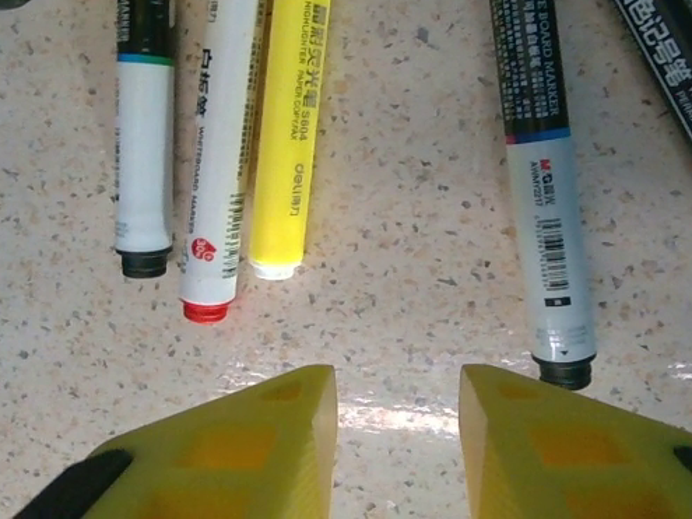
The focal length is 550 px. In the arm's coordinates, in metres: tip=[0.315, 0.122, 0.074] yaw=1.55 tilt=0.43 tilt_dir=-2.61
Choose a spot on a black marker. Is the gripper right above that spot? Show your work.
Black marker: pixel (681, 58)
Where the gripper would land: (449, 290)
Error right in the picture ~ 0.054 m
Error up in the picture ~ 0.060 m
Picture right, in the arm's axes = (cos(yaw), sin(yaw)) = (cos(1.55), sin(1.55)) = (0.021, 1.000)
Picture up, in the arm's axes = (-sin(yaw), cos(yaw)) = (-1.000, 0.021)
Move = error right * picture right + error up * picture up = 0.054 * (0.021, 1.000) + 0.060 * (-1.000, 0.021) = (-0.059, 0.055) m
New position = tip + move = (0.315, 0.122) + (-0.059, 0.055) = (0.256, 0.177) m
Length of the move = sqrt((-0.059)**2 + 0.055**2) = 0.081 m
Lined up (within 0.02 m)? 0.081 >= 0.02, so no
